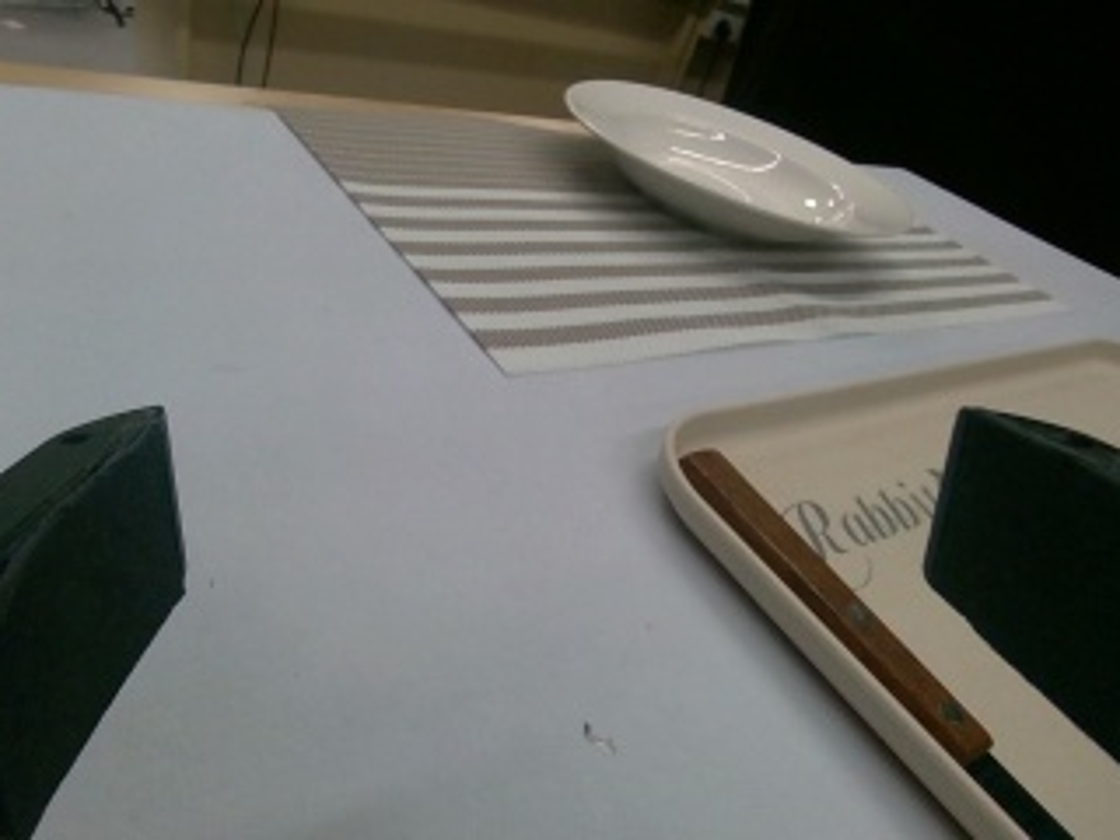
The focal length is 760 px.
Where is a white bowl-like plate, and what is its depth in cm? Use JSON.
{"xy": [736, 162], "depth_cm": 50.9}
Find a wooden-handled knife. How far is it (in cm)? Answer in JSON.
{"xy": [834, 607], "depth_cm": 18.6}
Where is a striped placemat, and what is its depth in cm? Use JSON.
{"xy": [642, 264], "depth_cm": 36.1}
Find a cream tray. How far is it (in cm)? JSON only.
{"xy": [852, 428], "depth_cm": 28.2}
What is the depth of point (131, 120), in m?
0.343
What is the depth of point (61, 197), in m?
0.273
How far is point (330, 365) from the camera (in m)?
0.236
